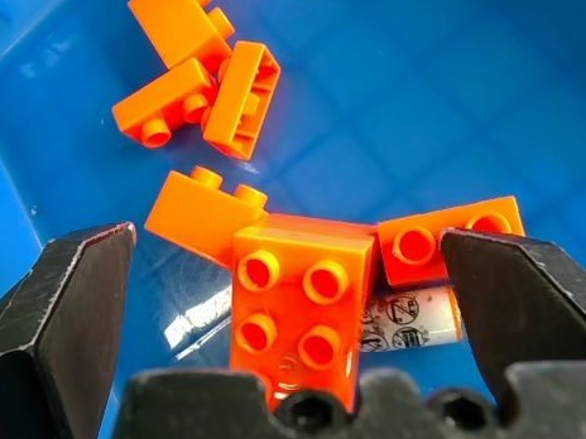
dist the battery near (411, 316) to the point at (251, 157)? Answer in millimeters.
67mm.
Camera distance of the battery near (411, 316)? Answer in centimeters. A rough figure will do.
12cm.
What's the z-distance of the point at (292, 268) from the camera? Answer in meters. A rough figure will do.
0.11m.
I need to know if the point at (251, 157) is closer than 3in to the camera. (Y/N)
N.
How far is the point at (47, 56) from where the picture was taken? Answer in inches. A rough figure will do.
7in.
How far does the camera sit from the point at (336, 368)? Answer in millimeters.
112mm.
